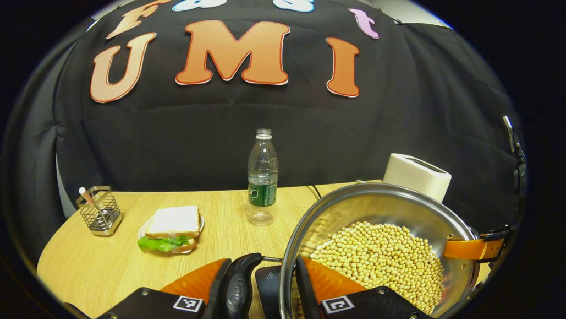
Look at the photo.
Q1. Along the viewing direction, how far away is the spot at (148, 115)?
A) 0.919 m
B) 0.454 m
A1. B)

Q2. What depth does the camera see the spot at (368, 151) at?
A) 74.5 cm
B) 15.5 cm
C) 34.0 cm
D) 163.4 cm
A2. A)

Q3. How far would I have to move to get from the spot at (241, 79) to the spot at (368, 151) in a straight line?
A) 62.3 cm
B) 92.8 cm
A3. A)

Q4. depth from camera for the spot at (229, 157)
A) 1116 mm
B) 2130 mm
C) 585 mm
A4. C)

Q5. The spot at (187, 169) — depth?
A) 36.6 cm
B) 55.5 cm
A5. B)

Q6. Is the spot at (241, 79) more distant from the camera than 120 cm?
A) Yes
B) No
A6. B)

